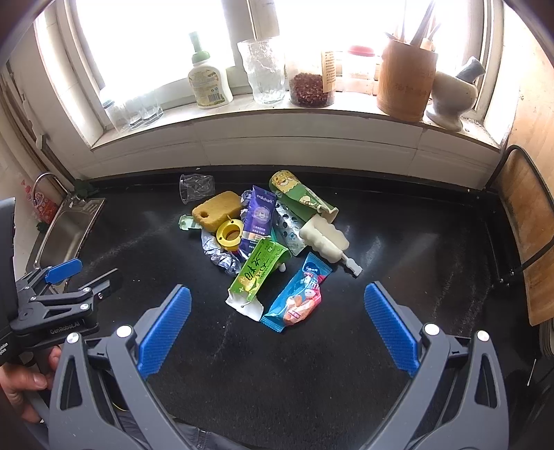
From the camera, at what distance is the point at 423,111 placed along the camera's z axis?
26.1 cm

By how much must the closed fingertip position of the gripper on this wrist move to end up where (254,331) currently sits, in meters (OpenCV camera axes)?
(-0.038, 0.124, 0.174)

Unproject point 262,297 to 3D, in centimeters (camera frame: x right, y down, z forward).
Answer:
(-2.5, 11.2, 33.2)

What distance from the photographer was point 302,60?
0.894ft

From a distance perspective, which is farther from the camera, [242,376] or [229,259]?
[229,259]

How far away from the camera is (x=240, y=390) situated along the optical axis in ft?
0.824

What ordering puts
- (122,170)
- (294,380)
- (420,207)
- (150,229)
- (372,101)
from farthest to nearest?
1. (122,170)
2. (150,229)
3. (420,207)
4. (372,101)
5. (294,380)

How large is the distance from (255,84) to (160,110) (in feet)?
0.860

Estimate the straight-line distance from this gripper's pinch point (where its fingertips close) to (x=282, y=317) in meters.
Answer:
0.166

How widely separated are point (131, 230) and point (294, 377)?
0.496 m

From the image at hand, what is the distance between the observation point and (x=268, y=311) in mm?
296

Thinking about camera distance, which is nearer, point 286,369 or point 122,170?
point 286,369

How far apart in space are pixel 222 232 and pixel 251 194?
0.092m

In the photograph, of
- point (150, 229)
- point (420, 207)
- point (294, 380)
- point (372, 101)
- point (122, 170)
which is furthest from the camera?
point (122, 170)

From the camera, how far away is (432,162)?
329 millimetres

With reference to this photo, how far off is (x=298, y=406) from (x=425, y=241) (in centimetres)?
36.6

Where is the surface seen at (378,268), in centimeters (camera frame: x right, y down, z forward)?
(17.1, 6.9, 33.0)

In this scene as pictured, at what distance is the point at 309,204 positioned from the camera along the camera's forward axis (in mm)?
349

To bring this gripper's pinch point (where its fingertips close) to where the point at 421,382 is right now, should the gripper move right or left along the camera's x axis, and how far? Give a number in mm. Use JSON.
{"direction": "right", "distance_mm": 45}

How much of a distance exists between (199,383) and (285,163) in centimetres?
44.5

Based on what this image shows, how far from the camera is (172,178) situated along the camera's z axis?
0.504 metres

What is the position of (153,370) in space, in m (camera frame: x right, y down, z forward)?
(-0.053, 0.061, 0.064)

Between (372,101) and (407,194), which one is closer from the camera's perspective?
(372,101)

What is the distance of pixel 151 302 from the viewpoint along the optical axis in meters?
0.344

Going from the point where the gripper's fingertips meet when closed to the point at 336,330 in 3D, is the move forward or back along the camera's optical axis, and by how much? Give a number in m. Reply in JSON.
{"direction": "forward", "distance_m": 0.159}

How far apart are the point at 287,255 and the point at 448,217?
36.9 cm

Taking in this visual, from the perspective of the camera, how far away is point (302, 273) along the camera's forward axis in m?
0.326
